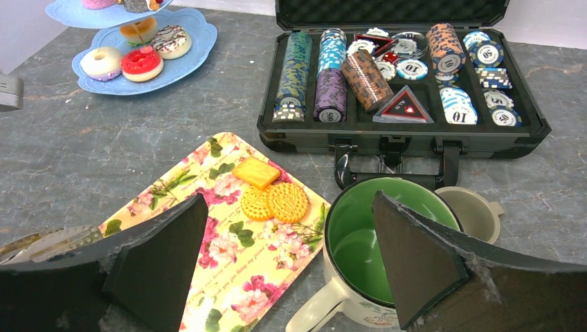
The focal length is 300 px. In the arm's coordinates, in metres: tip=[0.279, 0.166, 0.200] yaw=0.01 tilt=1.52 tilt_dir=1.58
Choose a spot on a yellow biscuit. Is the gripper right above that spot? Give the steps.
Yellow biscuit: at (288, 203)
Spot straight below the gripper: (308, 293)
Error right in the image ≈ -0.018 m
Error up in the image ≈ 0.090 m
Image right, in the arm's axes = (cos(yaw), sin(yaw)) = (cos(0.01), sin(0.01)) = (1.000, 0.010)
Image up, in the arm's axes = (-sin(yaw), cos(yaw)) = (-0.010, 1.000)
Move = error right × image right + error up × image up = -0.018 × (1.000, 0.010) + 0.090 × (-0.010, 1.000) = (-0.019, 0.090) m
New position = tip + move = (0.279, 0.166) + (-0.019, 0.090) = (0.260, 0.256) m
Length of the move = √((-0.019)² + 0.090²) = 0.092 m
Lined up (within 0.02 m)? 0.092 ≥ 0.02, so no
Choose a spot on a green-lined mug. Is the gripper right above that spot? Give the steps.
Green-lined mug: at (355, 293)
Spot straight below the gripper: (308, 293)
Error right in the image ≈ 0.036 m
Error up in the image ≈ -0.025 m
Image right, in the arm's axes = (cos(yaw), sin(yaw)) = (cos(0.01), sin(0.01)) = (1.000, 0.010)
Image up, in the arm's axes = (-sin(yaw), cos(yaw)) = (-0.010, 1.000)
Move = error right × image right + error up × image up = 0.036 × (1.000, 0.010) + (-0.025) × (-0.010, 1.000) = (0.036, -0.025) m
New position = tip + move = (0.279, 0.166) + (0.036, -0.025) = (0.315, 0.141) m
Length of the move = √(0.036² + (-0.025)²) = 0.044 m
Lined up (within 0.02 m)? 0.044 ≥ 0.02, so no
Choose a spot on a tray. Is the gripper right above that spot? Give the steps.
Tray: at (247, 268)
Spot straight below the gripper: (308, 293)
Error right in the image ≈ -0.064 m
Error up in the image ≈ 0.026 m
Image right, in the arm's axes = (cos(yaw), sin(yaw)) = (cos(0.01), sin(0.01)) = (1.000, 0.010)
Image up, in the arm's axes = (-sin(yaw), cos(yaw)) = (-0.010, 1.000)
Move = error right × image right + error up × image up = -0.064 × (1.000, 0.010) + 0.026 × (-0.010, 1.000) = (-0.064, 0.025) m
New position = tip + move = (0.279, 0.166) + (-0.064, 0.025) = (0.215, 0.191) m
Length of the move = √((-0.064)² + 0.025²) = 0.069 m
Lined up (within 0.02 m)? 0.069 ≥ 0.02, so no
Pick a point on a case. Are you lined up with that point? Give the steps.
Case: at (443, 140)
Spot straight below the gripper: (308, 293)
Error right in the image ≈ 0.161 m
Error up in the image ≈ 0.148 m
Image right, in the arm's axes = (cos(yaw), sin(yaw)) = (cos(0.01), sin(0.01)) = (1.000, 0.010)
Image up, in the arm's axes = (-sin(yaw), cos(yaw)) = (-0.010, 1.000)
Move = error right × image right + error up × image up = 0.161 × (1.000, 0.010) + 0.148 × (-0.010, 1.000) = (0.160, 0.150) m
New position = tip + move = (0.279, 0.166) + (0.160, 0.150) = (0.439, 0.316) m
Length of the move = √(0.160² + 0.150²) = 0.219 m
Lined up (within 0.02 m)? 0.219 ≥ 0.02, so no
